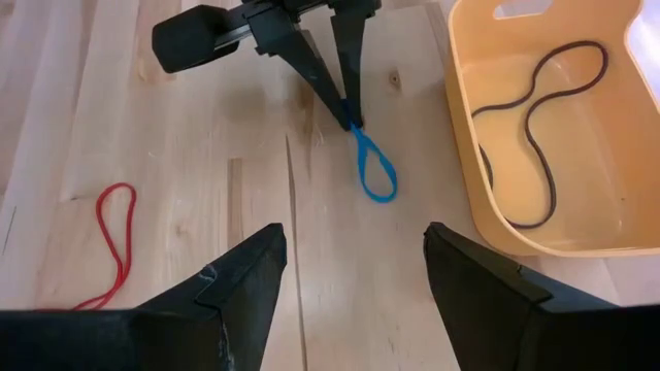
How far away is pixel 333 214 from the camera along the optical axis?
21.5 cm

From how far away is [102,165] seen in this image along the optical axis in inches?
9.89

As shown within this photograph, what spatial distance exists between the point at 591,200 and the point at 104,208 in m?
0.316

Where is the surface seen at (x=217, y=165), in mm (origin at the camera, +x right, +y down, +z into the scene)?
(-79, -12, 239)

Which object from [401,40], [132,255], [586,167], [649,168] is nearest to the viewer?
[649,168]

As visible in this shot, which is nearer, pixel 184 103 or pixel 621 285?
pixel 621 285

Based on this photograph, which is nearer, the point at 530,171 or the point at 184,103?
the point at 530,171

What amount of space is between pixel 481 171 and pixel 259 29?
0.144 meters

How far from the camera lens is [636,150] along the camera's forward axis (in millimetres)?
182

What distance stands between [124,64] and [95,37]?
50 millimetres

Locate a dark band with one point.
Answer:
[529, 134]

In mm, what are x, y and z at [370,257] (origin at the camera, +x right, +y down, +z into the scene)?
(26, 45, 203)

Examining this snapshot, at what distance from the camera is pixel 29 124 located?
10.82 inches

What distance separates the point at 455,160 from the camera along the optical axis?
0.217m

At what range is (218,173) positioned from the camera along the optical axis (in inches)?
9.30

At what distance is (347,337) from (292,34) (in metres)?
0.175

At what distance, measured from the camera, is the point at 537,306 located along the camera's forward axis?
59 mm

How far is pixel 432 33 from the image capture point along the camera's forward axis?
25.5cm
